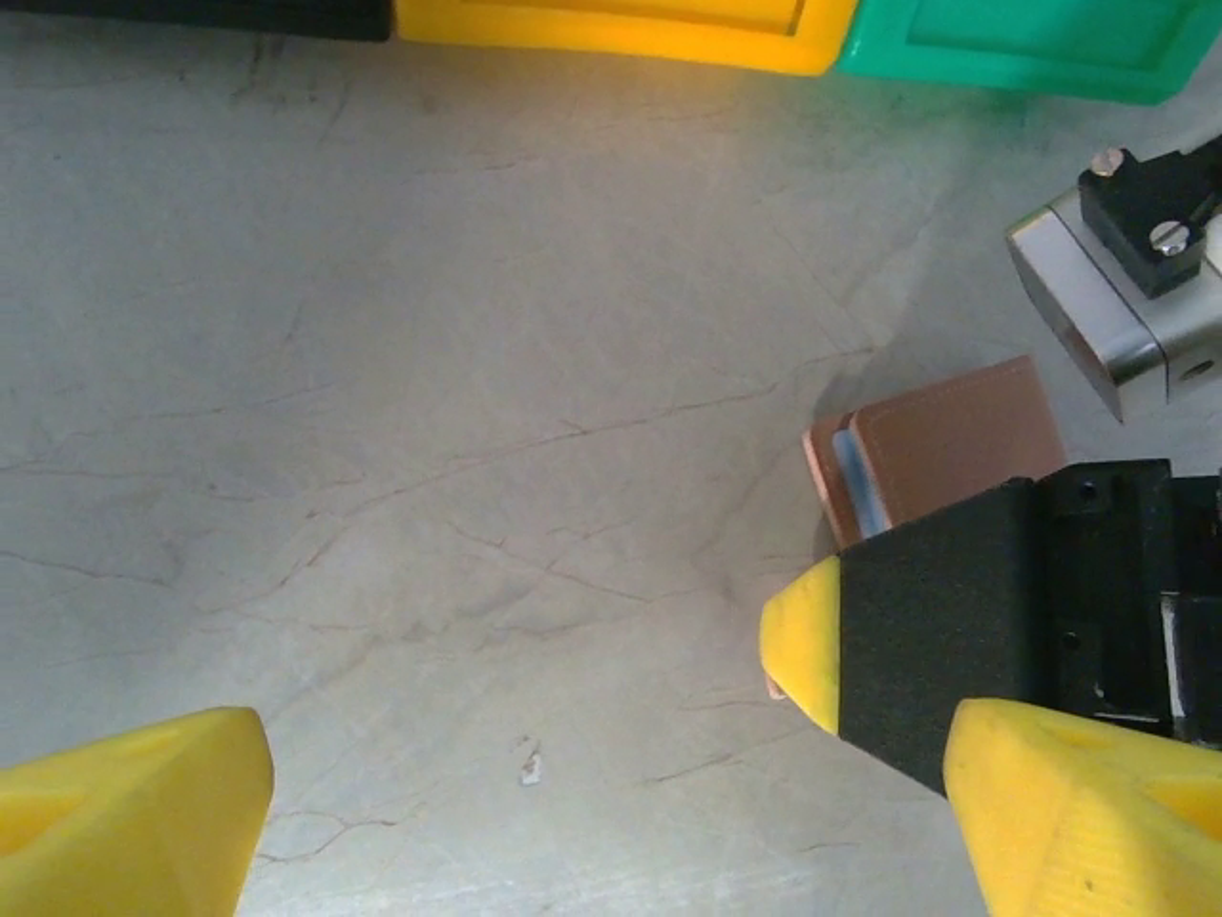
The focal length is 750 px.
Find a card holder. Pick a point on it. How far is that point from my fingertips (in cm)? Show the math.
Where the fingertips would meet: pixel (606, 744), depth ~ 9.3 cm
Card holder: pixel (951, 440), depth ~ 21.4 cm
Forward = object depth - fingertip depth = 21.4 - 9.3 = 12.1 cm
Right of the fingertips ~ 10.0 cm
Down from the fingertips ~ -4.1 cm
Straight-line distance = sqrt(forward**2 + right**2 + down**2) = sqrt(12.1**2 + 10.0**2 + (-4.1)**2) = 16.2 cm
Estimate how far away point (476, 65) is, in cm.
21.8
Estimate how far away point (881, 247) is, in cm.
24.1
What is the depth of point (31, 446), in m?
0.182
